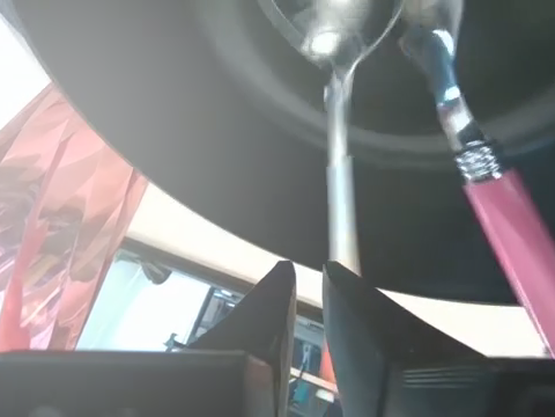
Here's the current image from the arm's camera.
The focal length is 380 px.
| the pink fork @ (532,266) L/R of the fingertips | Right |
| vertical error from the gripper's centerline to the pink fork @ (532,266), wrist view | Up by 6mm |
